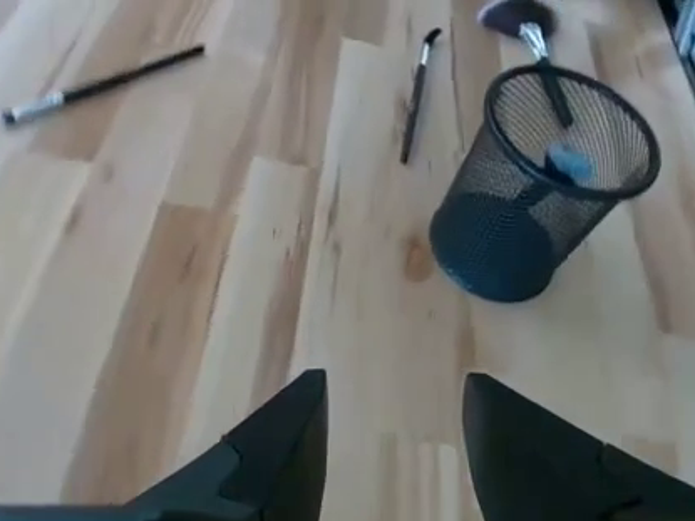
wrist-cam TCP alignment to the dark-handled brush at (432, 34)	0.051 m right / 0.115 m up
fingers to the dark-handled brush at (432, 34) forward along the approach axis	0.397 m
